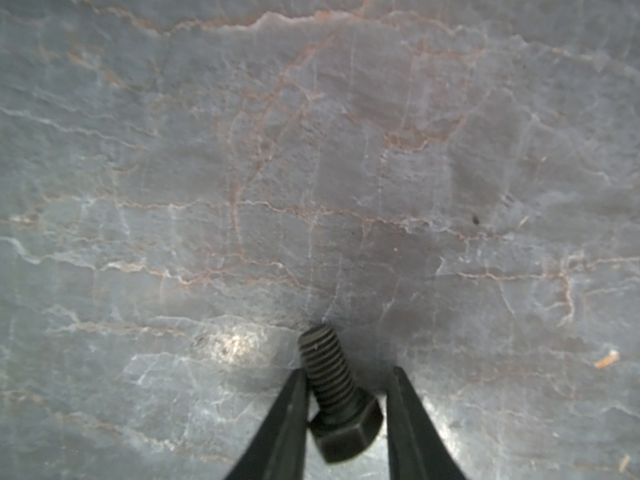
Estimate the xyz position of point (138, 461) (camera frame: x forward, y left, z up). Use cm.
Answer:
(11.2, 6.8, -7.8)

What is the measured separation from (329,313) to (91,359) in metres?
0.09

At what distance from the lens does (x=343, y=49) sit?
0.08 metres

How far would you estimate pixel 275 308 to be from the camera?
0.10 m

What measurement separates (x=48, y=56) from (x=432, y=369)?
16.3cm

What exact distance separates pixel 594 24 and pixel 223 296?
0.485 ft

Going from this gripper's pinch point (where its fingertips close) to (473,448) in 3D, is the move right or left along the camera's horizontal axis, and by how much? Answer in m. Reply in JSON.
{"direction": "right", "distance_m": 0.049}

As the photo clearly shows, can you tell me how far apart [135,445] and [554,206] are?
172 millimetres

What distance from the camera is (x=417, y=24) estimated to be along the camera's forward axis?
0.264 feet

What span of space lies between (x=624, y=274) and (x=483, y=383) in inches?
2.36

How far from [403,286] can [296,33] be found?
0.282 feet

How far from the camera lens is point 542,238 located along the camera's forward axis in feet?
0.28

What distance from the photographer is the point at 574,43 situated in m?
0.08

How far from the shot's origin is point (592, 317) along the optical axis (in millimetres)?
86

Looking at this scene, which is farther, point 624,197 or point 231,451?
point 231,451

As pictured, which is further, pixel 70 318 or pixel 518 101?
pixel 70 318

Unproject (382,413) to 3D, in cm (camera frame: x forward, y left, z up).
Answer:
(9.8, -2.3, -5.9)

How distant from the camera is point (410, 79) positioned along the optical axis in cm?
8.3

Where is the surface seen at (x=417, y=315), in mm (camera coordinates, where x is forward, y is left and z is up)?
(93, -35, -25)

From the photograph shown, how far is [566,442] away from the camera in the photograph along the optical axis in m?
0.09

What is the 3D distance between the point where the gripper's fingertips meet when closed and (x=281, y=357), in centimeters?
2.4

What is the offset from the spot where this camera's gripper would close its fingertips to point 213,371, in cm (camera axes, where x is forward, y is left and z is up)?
(0.9, 4.7, 0.3)

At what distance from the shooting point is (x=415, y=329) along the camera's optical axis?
0.307 feet

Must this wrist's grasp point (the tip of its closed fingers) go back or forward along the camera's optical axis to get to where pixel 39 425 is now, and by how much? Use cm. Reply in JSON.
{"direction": "forward", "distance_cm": 1.9}
